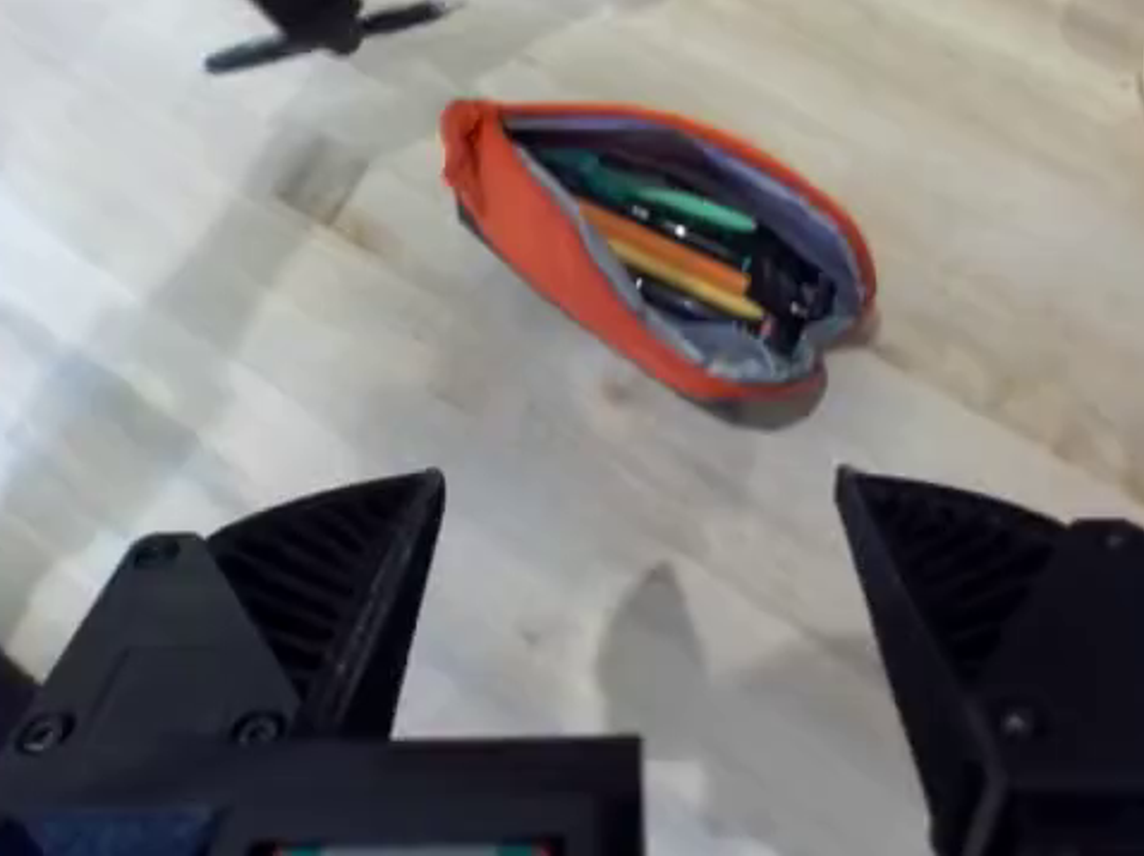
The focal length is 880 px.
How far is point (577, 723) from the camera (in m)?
0.419
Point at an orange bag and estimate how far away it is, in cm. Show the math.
Pixel: (709, 362)
Edges: (479, 100), (824, 346)
Apparent size = √((824 - 479)² + (346 - 100)²) = 424 px
Physical size ≈ 19.5 cm
Distance from the camera = focal length × physical size / apparent size = 880 × 19.5 / 424 = 40.5 cm
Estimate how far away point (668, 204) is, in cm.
43.7
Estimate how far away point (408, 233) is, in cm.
49.1
